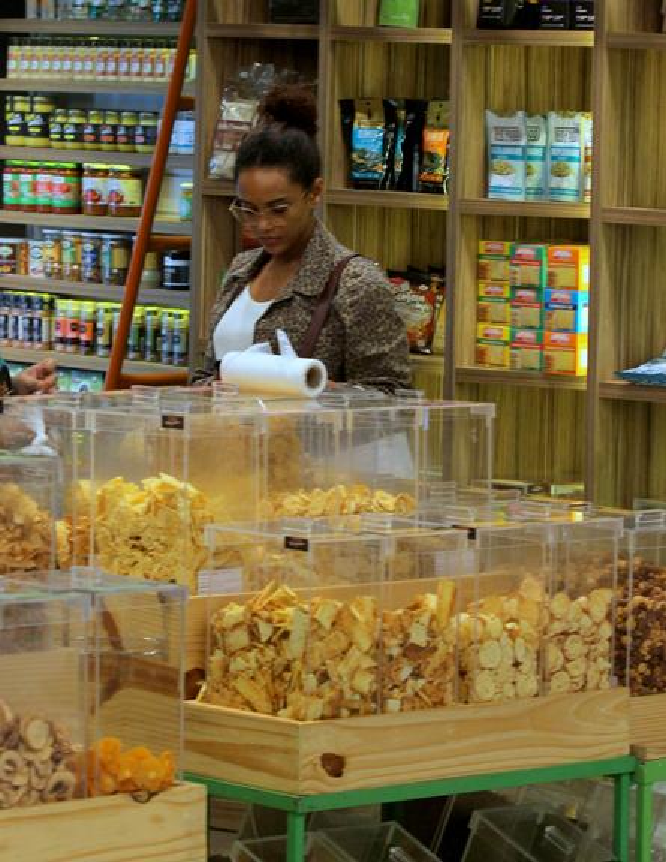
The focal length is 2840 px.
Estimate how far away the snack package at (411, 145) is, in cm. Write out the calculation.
Endpoints: (412, 99), (404, 190)
True size ≈ 25.9 cm
Size in pixels = √((412 - 404)² + (190 - 99)²) = 91 px
Distance = focal length × true size / size in pixels = 2840 × 25.9 / 91 = 808.3 cm
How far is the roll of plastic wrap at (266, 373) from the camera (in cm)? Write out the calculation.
Endpoints: (219, 366), (327, 382)
True size ≈ 19.8 cm
Size in pixels = √((327 - 219)² + (382 - 366)²) = 109 px
Distance = focal length × true size / size in pixels = 2840 × 19.8 / 109 = 515.9 cm
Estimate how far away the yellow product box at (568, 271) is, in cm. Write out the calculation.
Endpoints: (567, 245), (567, 290)
True size ≈ 12.2 cm
Size in pixels = 290 - 245 = 45 px
Distance = focal length × true size / size in pixels = 2840 × 12.2 / 45 = 770.0 cm
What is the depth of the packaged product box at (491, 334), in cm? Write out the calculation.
Endpoints: (476, 331), (510, 335)
True size ≈ 9.4 cm
Size in pixels = √((510 - 476)² + (335 - 331)²) = 34 px
Distance = focal length × true size / size in pixels = 2840 × 9.4 / 34 = 785.2 cm
